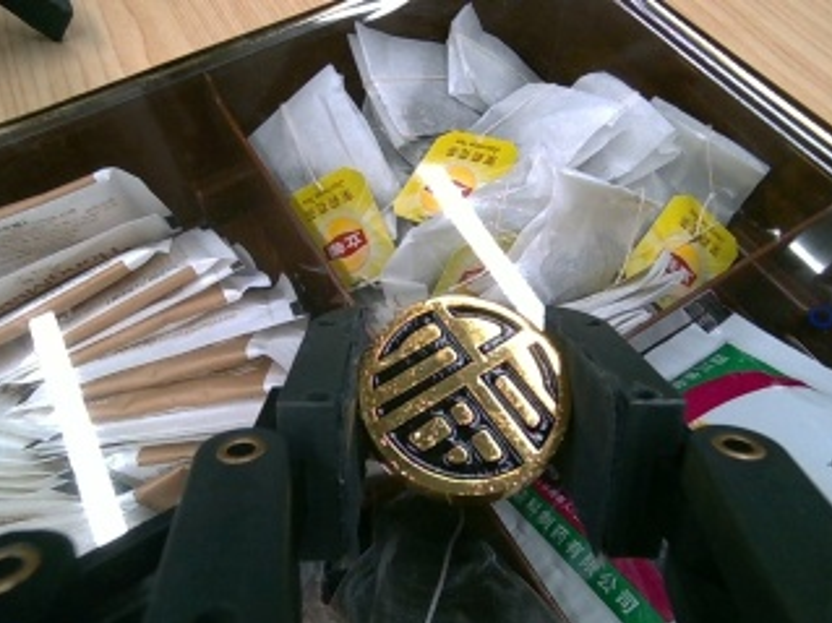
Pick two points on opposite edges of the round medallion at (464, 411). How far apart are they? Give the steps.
Actual size: about 3.3 cm
Endpoints: (464, 295), (464, 496)
Apparent size = 496 - 295 = 201 px
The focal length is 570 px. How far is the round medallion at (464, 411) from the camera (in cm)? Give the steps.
Distance = focal length * actual size / apparent size = 570 * 3.3 / 201 = 9.4 cm
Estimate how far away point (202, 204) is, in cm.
18.6
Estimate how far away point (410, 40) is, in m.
0.182
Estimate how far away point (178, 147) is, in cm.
17.0
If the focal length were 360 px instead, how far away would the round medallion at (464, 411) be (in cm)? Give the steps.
Distance = focal length * actual size / apparent size = 360 * 3.3 / 201 = 5.9 cm
